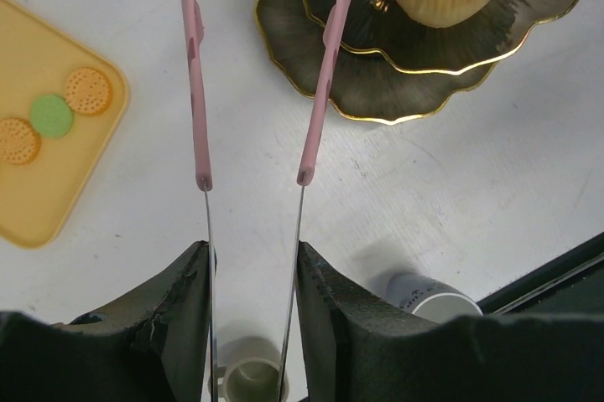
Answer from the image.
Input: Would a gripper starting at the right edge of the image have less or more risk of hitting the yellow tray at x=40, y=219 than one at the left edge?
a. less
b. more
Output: a
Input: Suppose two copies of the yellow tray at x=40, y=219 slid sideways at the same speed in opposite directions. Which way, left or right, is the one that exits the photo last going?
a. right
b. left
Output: a
